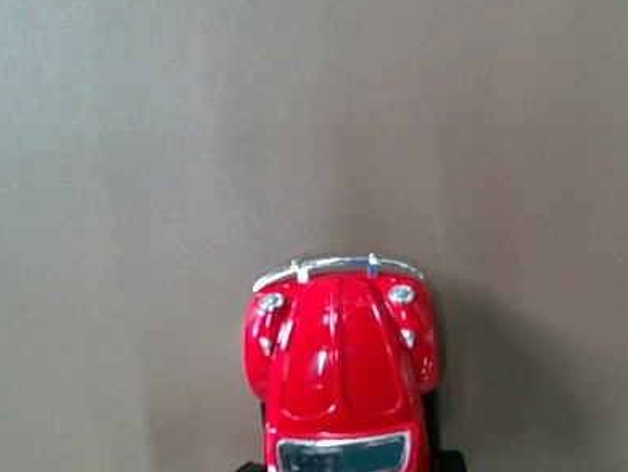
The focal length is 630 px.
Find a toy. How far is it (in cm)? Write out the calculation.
Pixel: (340, 448)
Opposite edges: (264, 442), (427, 440)
Size in the image = √((427 - 264)² + (442 - 440)²) = 163 px
Physical size ≈ 3.6 cm
Distance from the camera = focal length · physical size / size in the image = 630 · 3.6 / 163 = 13.9 cm
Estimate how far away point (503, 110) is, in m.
0.160
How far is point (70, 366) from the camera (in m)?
0.164
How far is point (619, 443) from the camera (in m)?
0.172
